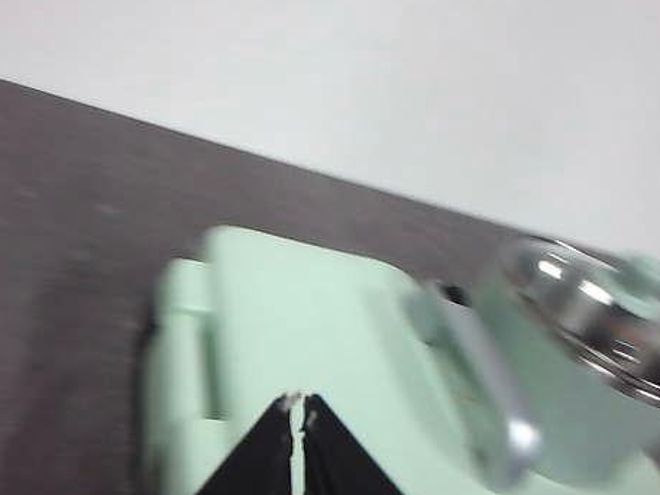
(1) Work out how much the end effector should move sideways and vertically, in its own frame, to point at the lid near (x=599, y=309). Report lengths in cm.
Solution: Right by 19.2 centimetres, down by 10.6 centimetres
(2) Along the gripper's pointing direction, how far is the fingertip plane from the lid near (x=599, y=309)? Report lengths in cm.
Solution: 27.9 centimetres
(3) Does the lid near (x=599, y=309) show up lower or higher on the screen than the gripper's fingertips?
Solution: Higher
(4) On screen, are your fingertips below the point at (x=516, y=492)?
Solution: No
